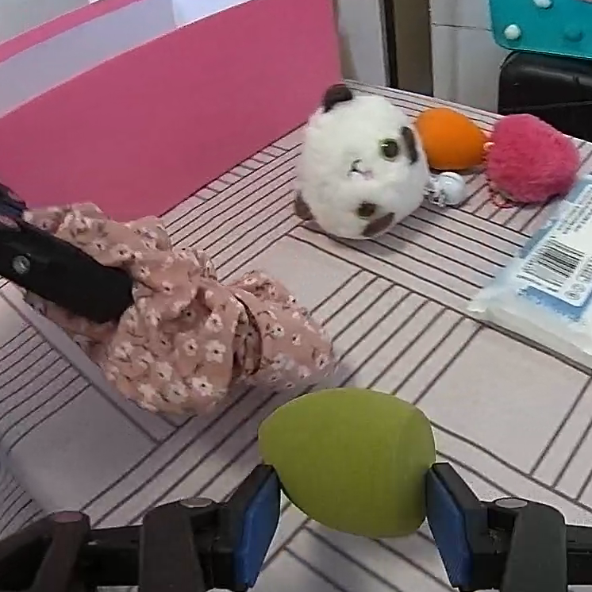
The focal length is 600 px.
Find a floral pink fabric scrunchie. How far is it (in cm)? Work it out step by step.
Pixel: (193, 335)
Endpoints: (126, 396), (199, 252)
Span in the image = sqrt((199 - 126)^2 + (396 - 252)^2) = 161 px
True span: about 5.2 cm
Distance from the camera = focal length * true span / span in the image = 600 * 5.2 / 161 = 19.4 cm
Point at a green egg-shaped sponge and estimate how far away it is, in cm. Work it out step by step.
Pixel: (351, 453)
Endpoints: (332, 527), (357, 389)
Span in the image = sqrt((357 - 332)^2 + (527 - 389)^2) = 140 px
True span: about 3.5 cm
Distance from the camera = focal length * true span / span in the image = 600 * 3.5 / 140 = 15.0 cm
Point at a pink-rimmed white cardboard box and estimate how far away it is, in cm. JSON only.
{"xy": [127, 101], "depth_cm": 29.6}
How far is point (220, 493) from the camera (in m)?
0.217
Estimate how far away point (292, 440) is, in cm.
14.6
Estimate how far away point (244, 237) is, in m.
0.331
